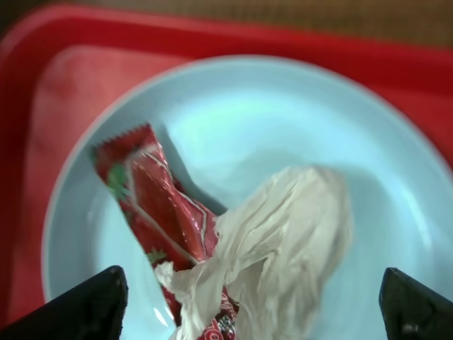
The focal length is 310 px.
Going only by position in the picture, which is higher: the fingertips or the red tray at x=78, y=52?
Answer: the red tray at x=78, y=52
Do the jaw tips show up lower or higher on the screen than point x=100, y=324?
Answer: higher
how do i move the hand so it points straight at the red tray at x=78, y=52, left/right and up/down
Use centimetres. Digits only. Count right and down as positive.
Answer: [-9.1, -6.1]
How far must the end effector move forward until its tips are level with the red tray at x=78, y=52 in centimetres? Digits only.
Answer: 9.6
